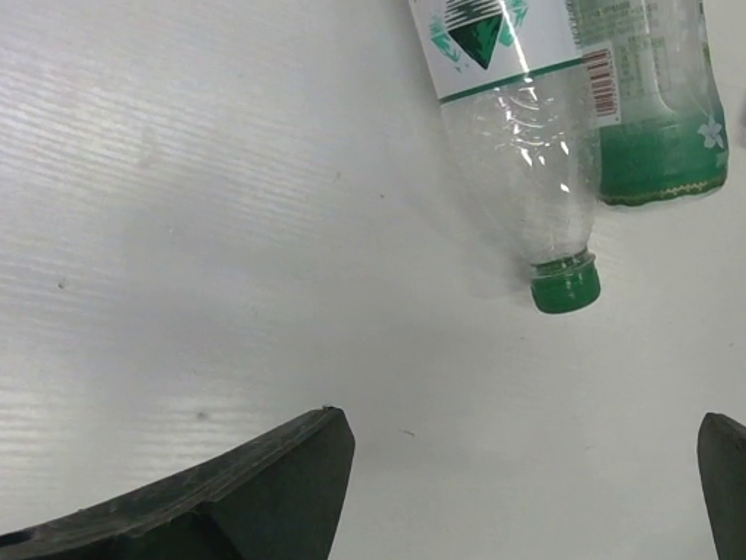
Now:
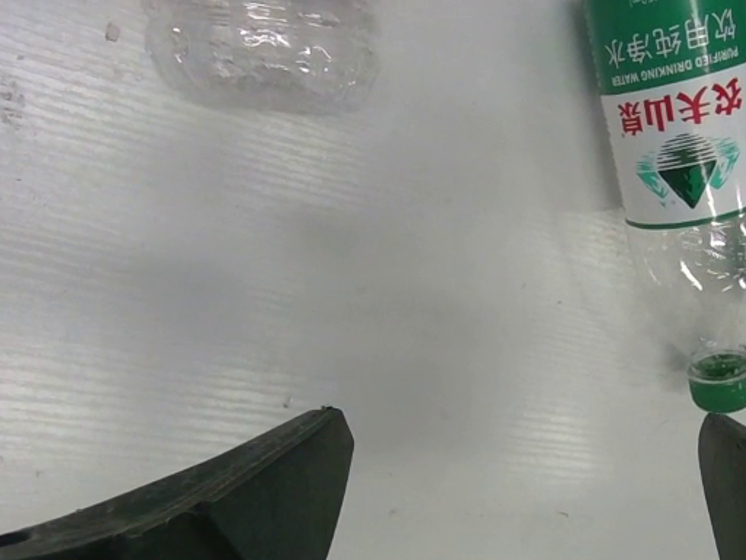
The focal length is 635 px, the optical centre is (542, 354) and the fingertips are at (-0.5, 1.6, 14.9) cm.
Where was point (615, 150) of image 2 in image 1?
[418, 24]
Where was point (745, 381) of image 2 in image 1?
[583, 272]
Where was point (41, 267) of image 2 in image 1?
out of view
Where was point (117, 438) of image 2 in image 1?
out of view
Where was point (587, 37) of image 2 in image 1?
out of view
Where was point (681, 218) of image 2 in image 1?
[476, 82]
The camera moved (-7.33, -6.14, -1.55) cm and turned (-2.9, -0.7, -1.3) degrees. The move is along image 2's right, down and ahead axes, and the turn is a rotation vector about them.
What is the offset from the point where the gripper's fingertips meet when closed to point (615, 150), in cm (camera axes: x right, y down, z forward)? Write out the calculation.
Match in image 1: (418, 24)
Lens distortion: small
With the camera's turn undone = (418, 24) rotated by (2.9, 0.7, 1.3) degrees = (431, -20)
Disparity in x = 431 - 615 = -184 px
Pixels from centre = 431 - 542 = -111 px
Depth = (focal length × move right - pixels from centre × move ahead) / disparity = (635 × (-7.33) - (-111) × (-1.55)) / (-184) = (-4654.55 - 172.05) / (-184) = -4826.6 / (-184) = 26.2 cm
Right of the camera = (x - centre x) × depth / focal length = (615 - 542) × 26.2 / 635 = 3.0 cm
Down from the camera = (y - centre y) × depth / focal length = (150 - 354) × 26.2 / 635 = -8.4 cm
Offset = (right, down, depth) - fingertips = (3.0, -8.4, 26.2) - (-0.5, 1.6, 14.9) = (3.5, -10.0, 11.3) cm
Would closing now pinch that exact spot? no
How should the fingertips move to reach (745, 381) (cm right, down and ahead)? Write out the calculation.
Match in image 1: (583, 272)
Lens distortion: small
With the camera's turn undone = (583, 272) rotated by (2.9, 0.7, 1.3) degrees = (593, 240)
Disparity in x = 593 - 745 = -152 px
Pixels from centre = 593 - 542 = 51 px
Depth = (focal length × move right - pixels from centre × move ahead) / disparity = (635 × (-7.33) - 51 × (-1.55)) / (-152) = (-4654.55 - (-79.05)) / (-152) = -4575.5 / (-152) = 30.1 cm
Right of the camera = (x - centre x) × depth / focal length = (745 - 542) × 30.1 / 635 = 9.6 cm
Down from the camera = (y - centre y) × depth / focal length = (381 - 354) × 30.1 / 635 = 1.3 cm
Offset = (right, down, depth) - fingertips = (9.6, 1.3, 30.1) - (-0.5, 1.6, 14.9) = (10.1, -0.3, 15.2) cm
Would closing now pinch that exact spot? no
